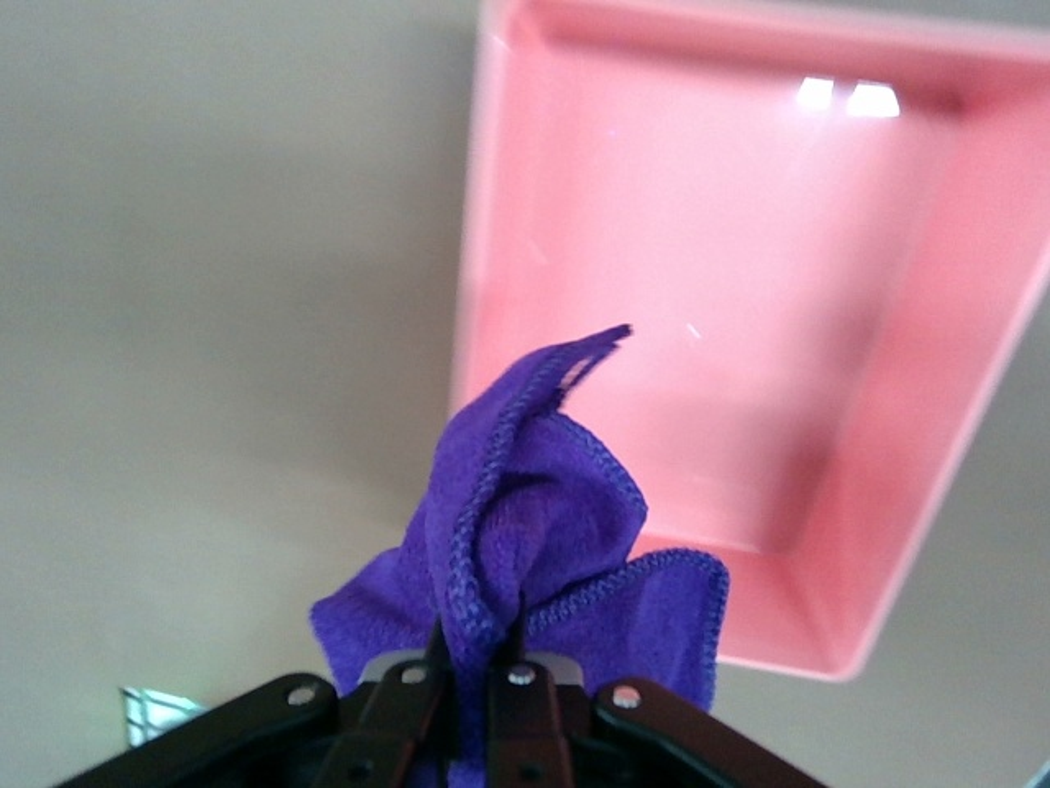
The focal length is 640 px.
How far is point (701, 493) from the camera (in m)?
0.44
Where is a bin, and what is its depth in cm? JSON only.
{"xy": [721, 312], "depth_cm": 38.4}
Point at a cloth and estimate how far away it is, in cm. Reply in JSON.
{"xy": [525, 524], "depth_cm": 15.4}
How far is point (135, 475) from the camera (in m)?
0.49
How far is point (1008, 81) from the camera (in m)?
0.27
